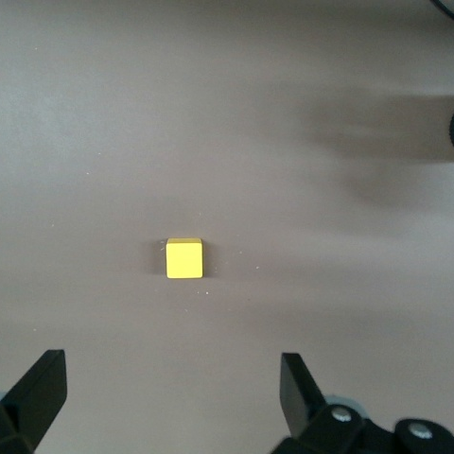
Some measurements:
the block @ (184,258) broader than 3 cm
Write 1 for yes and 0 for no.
1
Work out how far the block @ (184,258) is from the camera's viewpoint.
around 51.2 cm
